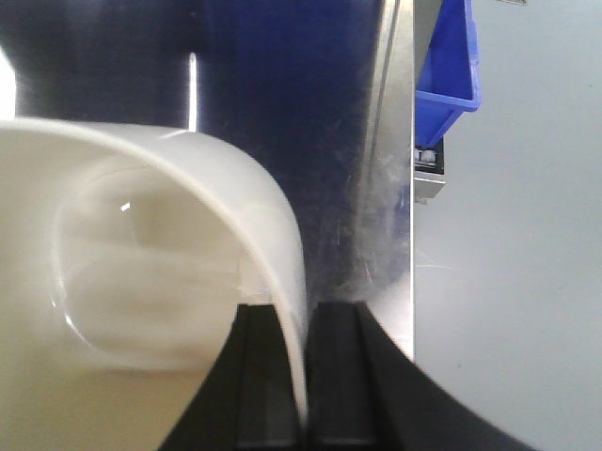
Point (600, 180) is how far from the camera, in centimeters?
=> Looks like 126.7 centimeters.
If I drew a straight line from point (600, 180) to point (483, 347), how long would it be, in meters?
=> About 0.599 meters apart.
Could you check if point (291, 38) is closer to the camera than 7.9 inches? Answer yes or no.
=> No
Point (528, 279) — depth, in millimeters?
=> Approximately 1116 millimeters.
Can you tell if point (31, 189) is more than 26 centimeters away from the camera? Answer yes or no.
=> No
